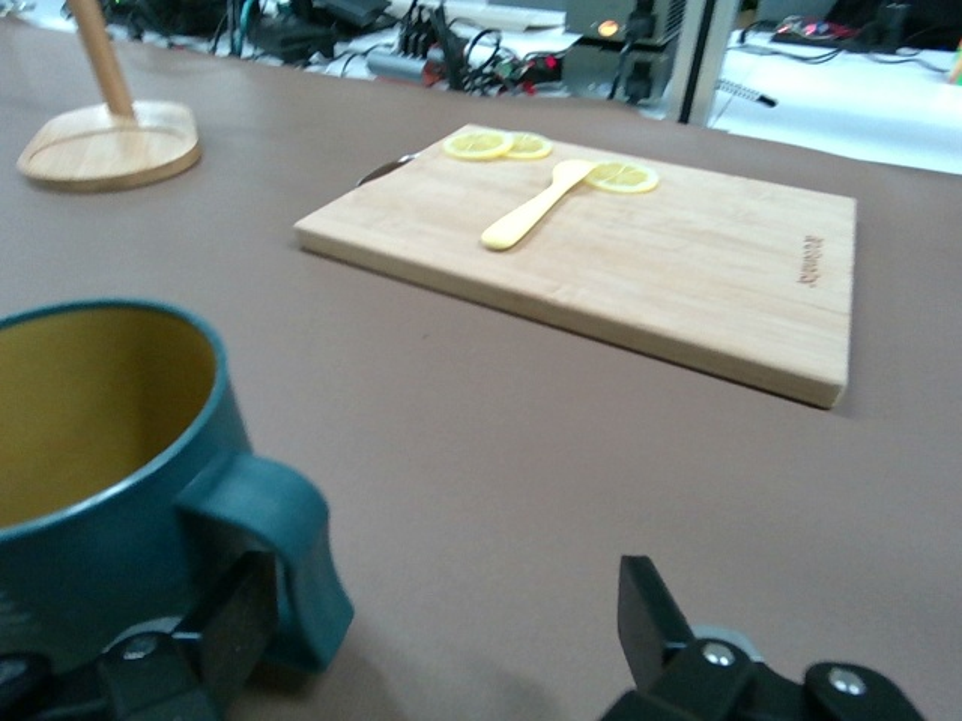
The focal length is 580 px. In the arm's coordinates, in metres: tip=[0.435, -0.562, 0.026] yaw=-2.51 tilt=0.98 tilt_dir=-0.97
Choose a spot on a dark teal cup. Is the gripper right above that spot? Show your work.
Dark teal cup: pixel (136, 487)
Where the gripper would land: (451, 647)
Gap right in the picture ≈ -0.061 m
Gap up in the picture ≈ -0.014 m, ignoring height (the point only appears above the landing spot because of the viewpoint)
Picture right, in the arm's axes = (cos(yaw), sin(yaw)) = (cos(-2.51), sin(-2.51)) = (-0.807, -0.590)
Picture up, in the arm's axes = (-sin(yaw), cos(yaw)) = (0.590, -0.807)
Move = gap right * picture right + gap up * picture up = -0.061 * (-0.807, -0.590) + (-0.014) * (0.590, -0.807) = (0.041, 0.047) m
Goal = tip + move = (0.435, -0.562) + (0.041, 0.047) = (0.476, -0.515) m
Distance to move = sqrt(0.041^2 + 0.047^2) = 0.062 m
Lined up (within 0.02 m)? 0.062 >= 0.02, so no
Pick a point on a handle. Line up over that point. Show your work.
Handle: pixel (256, 494)
Where the gripper would land: (451, 647)
Gap right in the picture ≈ -0.041 m
Gap up in the picture ≈ -0.006 m, ignoring height (the point only appears above the landing spot because of the viewpoint)
Picture right, in the arm's axes = (cos(yaw), sin(yaw)) = (cos(-2.51), sin(-2.51)) = (-0.807, -0.590)
Picture up, in the arm's axes = (-sin(yaw), cos(yaw)) = (0.590, -0.807)
Move = gap right * picture right + gap up * picture up = -0.041 * (-0.807, -0.590) + (-0.006) * (0.590, -0.807) = (0.030, 0.029) m
Goal = tip + move = (0.435, -0.562) + (0.030, 0.029) = (0.465, -0.533) m
Distance to move = sqrt(0.030^2 + 0.029^2) = 0.042 m
Already lined up (within 0.02 m)? 0.042 >= 0.02, so no
